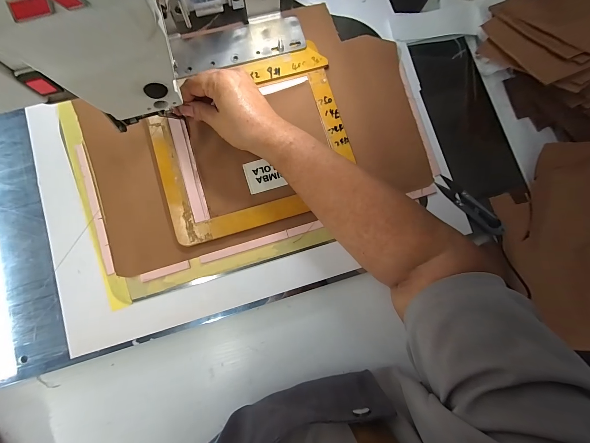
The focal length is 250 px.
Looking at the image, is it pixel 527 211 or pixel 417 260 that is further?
pixel 527 211

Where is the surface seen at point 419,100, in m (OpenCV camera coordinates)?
(0.171, -0.166, 0.349)

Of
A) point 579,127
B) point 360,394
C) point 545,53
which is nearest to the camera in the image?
point 360,394

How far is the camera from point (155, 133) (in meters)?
0.316

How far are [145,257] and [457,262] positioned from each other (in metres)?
0.333

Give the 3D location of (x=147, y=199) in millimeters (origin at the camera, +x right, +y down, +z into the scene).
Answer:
(-182, -27, 314)

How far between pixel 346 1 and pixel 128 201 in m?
0.402

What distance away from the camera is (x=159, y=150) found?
31.4cm

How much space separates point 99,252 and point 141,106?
0.594ft

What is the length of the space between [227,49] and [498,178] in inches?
16.31

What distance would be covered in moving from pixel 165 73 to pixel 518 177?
0.435 m

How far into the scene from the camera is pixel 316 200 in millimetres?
273

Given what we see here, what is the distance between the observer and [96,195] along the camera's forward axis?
308 millimetres

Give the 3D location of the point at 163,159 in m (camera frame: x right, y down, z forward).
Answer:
(-0.163, -0.076, 0.314)

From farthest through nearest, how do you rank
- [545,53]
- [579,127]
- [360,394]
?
[579,127], [545,53], [360,394]

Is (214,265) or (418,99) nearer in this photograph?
(214,265)

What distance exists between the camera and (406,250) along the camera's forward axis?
0.243 meters

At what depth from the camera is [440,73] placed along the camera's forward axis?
42.9cm

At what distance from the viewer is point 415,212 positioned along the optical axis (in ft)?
0.802

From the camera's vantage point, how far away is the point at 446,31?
354mm

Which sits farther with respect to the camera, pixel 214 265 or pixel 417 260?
pixel 214 265

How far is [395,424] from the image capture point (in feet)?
0.697

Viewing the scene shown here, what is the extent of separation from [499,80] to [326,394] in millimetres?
480
